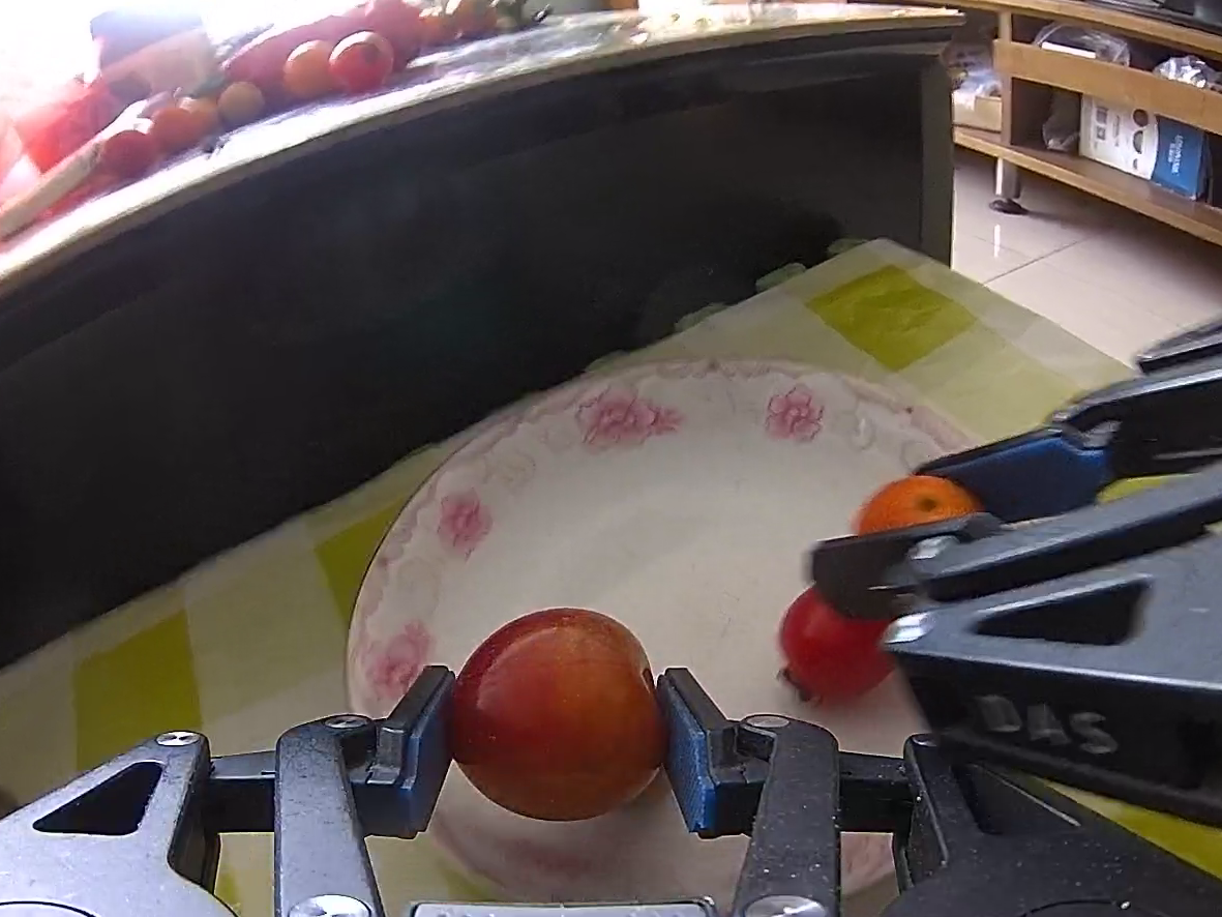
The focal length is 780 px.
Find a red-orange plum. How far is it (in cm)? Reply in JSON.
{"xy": [560, 713], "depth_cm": 12.5}
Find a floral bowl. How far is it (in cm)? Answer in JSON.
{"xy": [625, 472], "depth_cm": 25.3}
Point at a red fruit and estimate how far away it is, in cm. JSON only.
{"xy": [833, 649], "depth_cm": 17.2}
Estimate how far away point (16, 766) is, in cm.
22.4
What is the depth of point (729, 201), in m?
0.308
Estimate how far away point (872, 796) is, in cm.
9.3
